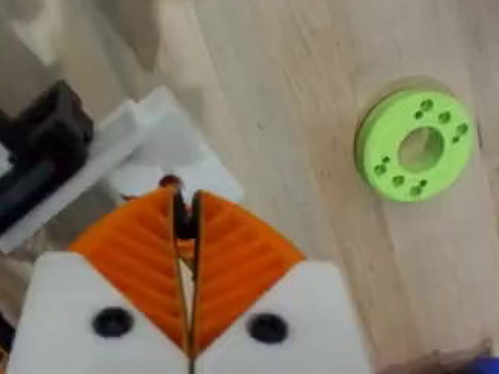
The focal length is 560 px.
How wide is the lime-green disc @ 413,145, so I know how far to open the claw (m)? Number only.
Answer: 0.085
